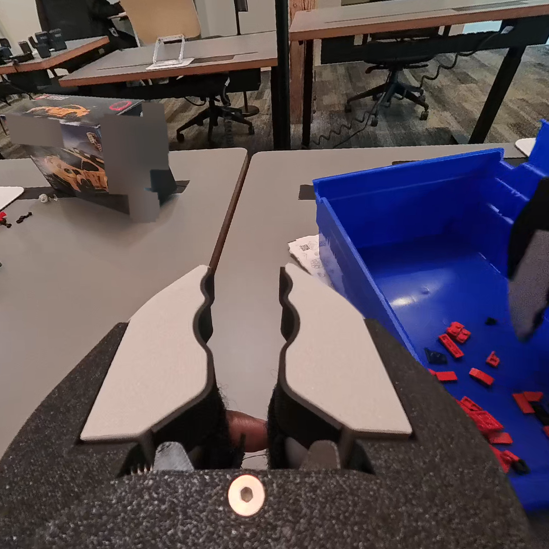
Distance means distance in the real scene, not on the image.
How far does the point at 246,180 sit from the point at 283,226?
167 mm

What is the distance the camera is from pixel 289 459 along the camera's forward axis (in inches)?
8.97

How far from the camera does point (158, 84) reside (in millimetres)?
1614

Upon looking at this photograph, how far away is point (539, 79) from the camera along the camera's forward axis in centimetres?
304.4

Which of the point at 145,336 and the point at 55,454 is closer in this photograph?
the point at 55,454

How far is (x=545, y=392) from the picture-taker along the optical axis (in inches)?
10.61

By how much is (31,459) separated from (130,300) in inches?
12.82

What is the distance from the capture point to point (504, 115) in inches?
98.81

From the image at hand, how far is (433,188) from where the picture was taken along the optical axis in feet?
1.192

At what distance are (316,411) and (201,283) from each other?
6.3 centimetres

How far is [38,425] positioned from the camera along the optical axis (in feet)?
0.193

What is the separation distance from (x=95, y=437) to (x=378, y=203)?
14.33 inches

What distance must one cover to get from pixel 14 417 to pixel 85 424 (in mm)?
297

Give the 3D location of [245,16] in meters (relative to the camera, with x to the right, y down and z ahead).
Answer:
(-0.503, -4.001, 4.821)

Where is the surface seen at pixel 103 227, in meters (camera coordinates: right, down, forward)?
(-0.283, -0.077, 0.465)

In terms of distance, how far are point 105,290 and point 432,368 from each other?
1.237 ft

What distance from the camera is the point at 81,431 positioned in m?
0.058

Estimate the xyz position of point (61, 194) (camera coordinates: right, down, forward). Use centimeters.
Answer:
(-41.9, -15.6, 55.3)

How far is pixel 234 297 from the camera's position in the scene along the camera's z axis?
1.181ft
